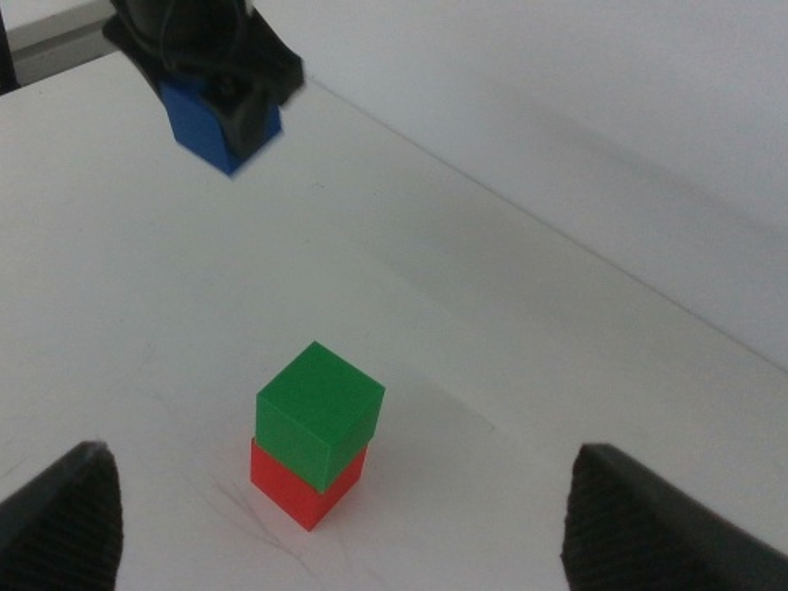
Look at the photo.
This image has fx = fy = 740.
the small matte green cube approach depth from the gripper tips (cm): 24.1
